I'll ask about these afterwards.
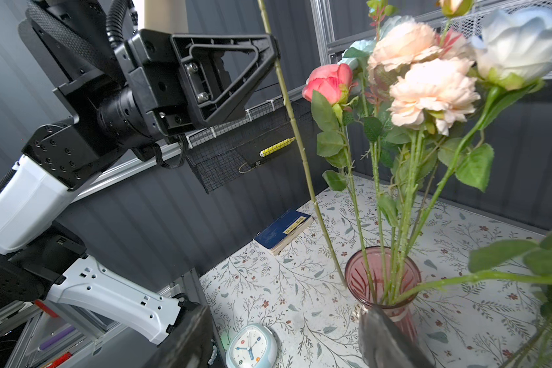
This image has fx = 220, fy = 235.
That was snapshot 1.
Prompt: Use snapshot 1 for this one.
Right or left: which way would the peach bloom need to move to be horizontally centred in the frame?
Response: left

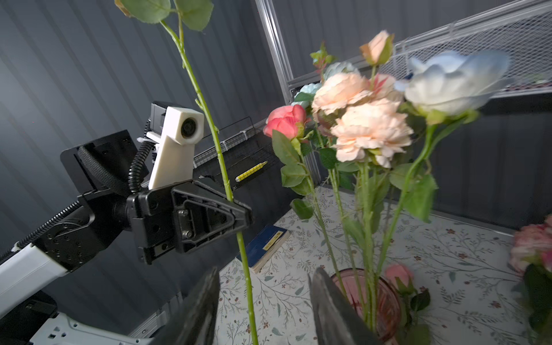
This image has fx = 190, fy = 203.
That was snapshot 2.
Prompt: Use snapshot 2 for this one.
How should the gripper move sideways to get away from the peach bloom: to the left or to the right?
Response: left

